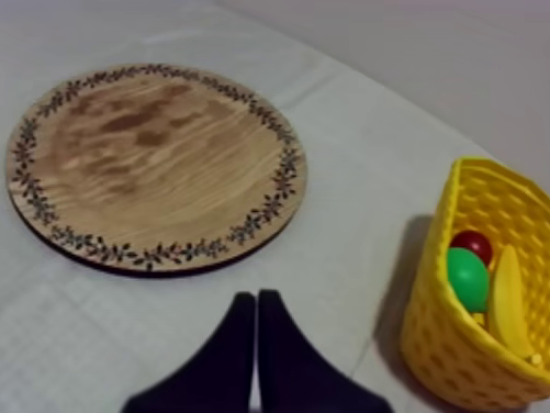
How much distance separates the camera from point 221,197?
0.385 m

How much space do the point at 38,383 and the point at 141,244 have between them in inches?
5.32

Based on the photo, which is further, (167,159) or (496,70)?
(496,70)

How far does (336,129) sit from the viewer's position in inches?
20.24

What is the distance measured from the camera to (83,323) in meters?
0.274

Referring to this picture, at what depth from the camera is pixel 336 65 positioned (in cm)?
63.0

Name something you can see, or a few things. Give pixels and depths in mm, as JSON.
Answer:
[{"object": "yellow basket", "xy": [440, 339], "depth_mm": 265}, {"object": "small red fruit", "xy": [472, 246], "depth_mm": 379}, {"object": "banana", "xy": [507, 303], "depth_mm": 355}, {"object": "green fruit", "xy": [467, 277], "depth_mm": 330}, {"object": "wooden board", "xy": [157, 165], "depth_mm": 395}]

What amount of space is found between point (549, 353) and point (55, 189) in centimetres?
46.5

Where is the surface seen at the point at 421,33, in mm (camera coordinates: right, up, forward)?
(216, 257, 570)

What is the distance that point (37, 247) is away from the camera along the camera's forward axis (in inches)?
11.89

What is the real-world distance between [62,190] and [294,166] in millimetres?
225

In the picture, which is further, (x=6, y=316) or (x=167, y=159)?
(x=167, y=159)

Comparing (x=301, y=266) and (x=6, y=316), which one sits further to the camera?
(x=301, y=266)

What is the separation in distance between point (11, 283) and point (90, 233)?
0.253 feet

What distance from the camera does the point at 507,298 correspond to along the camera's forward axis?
36.0 centimetres

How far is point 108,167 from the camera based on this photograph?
0.377 m

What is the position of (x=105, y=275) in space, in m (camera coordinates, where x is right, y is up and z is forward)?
(-0.129, -0.052, 0.306)

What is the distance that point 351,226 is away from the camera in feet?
1.342
